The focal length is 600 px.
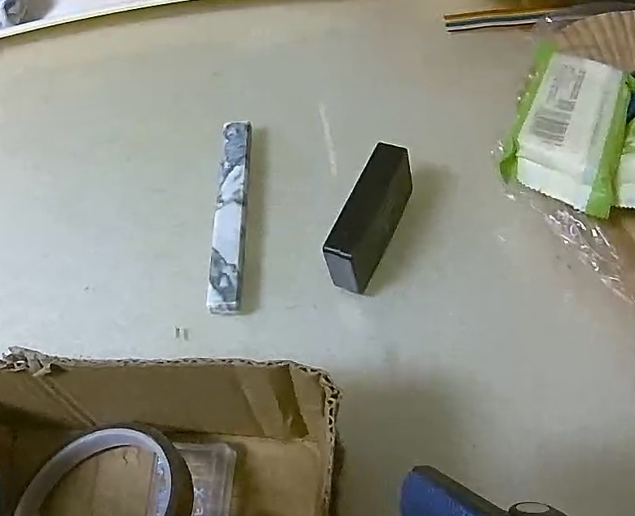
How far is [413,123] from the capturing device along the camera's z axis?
0.34 metres

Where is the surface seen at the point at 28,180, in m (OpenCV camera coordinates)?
(-0.181, -0.053, 0.356)

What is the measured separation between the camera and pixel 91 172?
1.153 ft

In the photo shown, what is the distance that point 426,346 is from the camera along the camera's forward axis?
0.27 metres

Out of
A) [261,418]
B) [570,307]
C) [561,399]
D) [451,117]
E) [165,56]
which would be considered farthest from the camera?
[165,56]

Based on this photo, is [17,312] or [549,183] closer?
[549,183]

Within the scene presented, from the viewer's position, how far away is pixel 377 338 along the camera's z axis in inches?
10.83

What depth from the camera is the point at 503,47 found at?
372 mm

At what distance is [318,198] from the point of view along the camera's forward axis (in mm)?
321

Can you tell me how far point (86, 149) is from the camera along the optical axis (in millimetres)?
363

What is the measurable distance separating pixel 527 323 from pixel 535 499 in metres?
0.08

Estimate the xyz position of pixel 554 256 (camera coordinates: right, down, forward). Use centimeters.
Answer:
(11.8, -0.3, 28.7)

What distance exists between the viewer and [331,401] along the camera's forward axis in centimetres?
18.5

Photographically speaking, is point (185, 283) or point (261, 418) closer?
point (261, 418)

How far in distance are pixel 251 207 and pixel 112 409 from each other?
136mm

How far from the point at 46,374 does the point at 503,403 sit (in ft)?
0.62

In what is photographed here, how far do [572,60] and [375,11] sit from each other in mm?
152

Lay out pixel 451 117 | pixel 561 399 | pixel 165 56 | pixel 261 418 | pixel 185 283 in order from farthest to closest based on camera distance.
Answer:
pixel 165 56 > pixel 451 117 > pixel 185 283 > pixel 561 399 > pixel 261 418

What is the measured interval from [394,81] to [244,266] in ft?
0.50

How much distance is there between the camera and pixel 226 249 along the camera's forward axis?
0.30m

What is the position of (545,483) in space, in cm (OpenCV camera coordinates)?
(9.9, 9.0, 23.2)

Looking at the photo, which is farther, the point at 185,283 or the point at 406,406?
the point at 185,283

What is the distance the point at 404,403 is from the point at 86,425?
13.9 centimetres
